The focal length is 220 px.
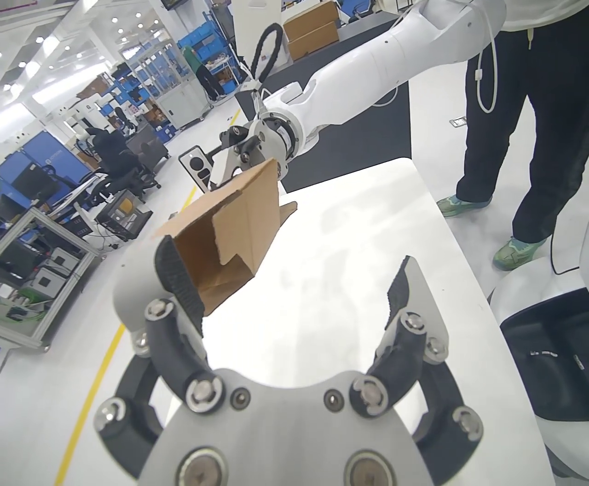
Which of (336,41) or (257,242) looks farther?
(336,41)

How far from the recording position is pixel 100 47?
16.966ft

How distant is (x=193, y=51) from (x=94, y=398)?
23.357ft

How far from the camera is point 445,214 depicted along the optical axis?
3.868 feet

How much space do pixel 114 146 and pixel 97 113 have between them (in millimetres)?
827

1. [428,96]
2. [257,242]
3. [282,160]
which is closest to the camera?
[257,242]

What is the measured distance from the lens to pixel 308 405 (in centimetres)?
6.0

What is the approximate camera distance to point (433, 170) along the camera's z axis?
4.652ft

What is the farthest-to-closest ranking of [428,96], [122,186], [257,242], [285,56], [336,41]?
[122,186] > [428,96] > [285,56] > [336,41] > [257,242]

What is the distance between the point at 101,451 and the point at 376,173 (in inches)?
78.63

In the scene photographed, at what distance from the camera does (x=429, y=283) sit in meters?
0.37

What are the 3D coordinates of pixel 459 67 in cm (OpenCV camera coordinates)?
(175.8, -181.7, 205.6)

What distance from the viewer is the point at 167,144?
16.749 ft

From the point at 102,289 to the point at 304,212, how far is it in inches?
101.96

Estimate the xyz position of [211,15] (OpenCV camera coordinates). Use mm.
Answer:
(-1851, -5612, 4947)

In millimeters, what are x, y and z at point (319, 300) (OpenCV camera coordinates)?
(64, 110, 444)

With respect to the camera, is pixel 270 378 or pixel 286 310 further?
pixel 286 310

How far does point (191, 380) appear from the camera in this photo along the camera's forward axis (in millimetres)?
67

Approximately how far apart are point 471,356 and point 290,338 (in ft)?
0.93

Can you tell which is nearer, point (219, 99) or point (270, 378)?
point (270, 378)

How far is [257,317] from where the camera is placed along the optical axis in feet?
1.58

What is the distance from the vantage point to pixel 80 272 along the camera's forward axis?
7.784 feet

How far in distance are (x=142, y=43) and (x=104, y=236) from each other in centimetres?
553.5
